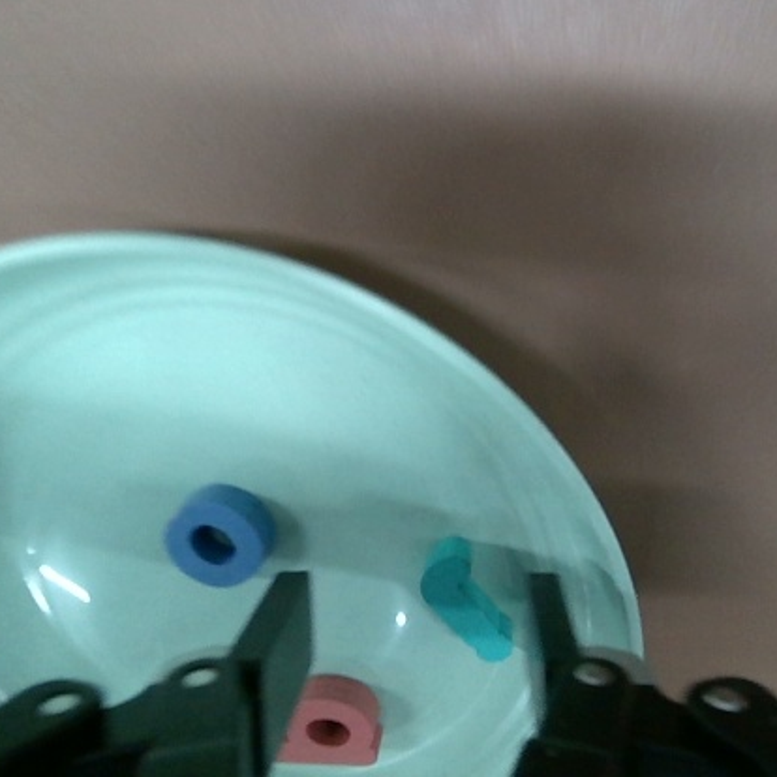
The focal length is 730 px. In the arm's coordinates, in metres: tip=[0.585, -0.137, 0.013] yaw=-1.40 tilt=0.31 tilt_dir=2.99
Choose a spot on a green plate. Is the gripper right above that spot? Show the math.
Green plate: pixel (81, 365)
Spot straight below the gripper: (420, 589)
Offset right in the image ≈ -0.075 m
Offset up in the image ≈ 0.054 m
Image right, in the arm's axes = (cos(yaw), sin(yaw)) = (cos(-1.40), sin(-1.40)) = (0.170, -0.985)
Image up, in the arm's axes = (-sin(yaw), cos(yaw)) = (0.985, 0.170)
Move = offset right × image right + offset up × image up = -0.075 × (0.170, -0.985) + 0.054 × (0.985, 0.170) = (0.040, 0.083) m
New position = tip + move = (0.585, -0.137) + (0.040, 0.083) = (0.625, -0.054) m
Distance to move = √(0.040² + 0.083²) = 0.092 m
Lined up (within 0.02 m)? 0.092 ≥ 0.02, so no
